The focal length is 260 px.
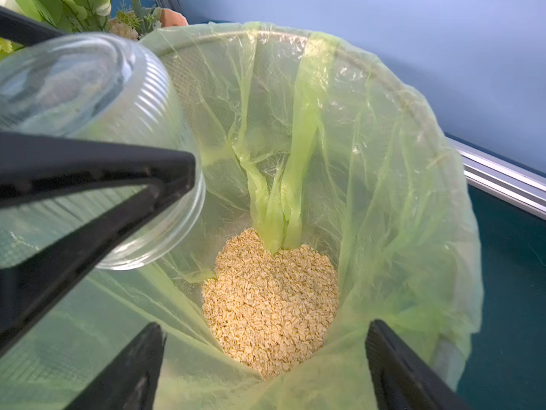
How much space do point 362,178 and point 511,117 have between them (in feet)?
0.885

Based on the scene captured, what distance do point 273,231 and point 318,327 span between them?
0.399 ft

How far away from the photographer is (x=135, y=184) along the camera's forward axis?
2.69 inches

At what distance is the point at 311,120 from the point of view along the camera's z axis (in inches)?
8.92

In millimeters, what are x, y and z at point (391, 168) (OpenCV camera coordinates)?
(79, -23, 176)

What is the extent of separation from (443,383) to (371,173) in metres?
0.147

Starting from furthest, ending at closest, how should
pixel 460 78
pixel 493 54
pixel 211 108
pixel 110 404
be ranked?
pixel 460 78, pixel 493 54, pixel 211 108, pixel 110 404

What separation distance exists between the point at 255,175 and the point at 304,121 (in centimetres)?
8.8

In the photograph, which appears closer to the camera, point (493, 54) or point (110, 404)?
point (110, 404)

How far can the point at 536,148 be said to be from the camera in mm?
342

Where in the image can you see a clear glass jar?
[76, 104]

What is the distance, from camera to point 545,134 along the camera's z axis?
324 mm

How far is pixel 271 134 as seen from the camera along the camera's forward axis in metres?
0.259

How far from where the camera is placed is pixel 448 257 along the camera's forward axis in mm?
122

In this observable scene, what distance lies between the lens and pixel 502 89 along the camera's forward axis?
12.41 inches

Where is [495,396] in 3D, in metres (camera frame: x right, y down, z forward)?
(0.252, 0.203, 0.318)

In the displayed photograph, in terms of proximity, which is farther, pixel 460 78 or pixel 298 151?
pixel 460 78

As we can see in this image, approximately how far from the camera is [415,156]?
0.501ft
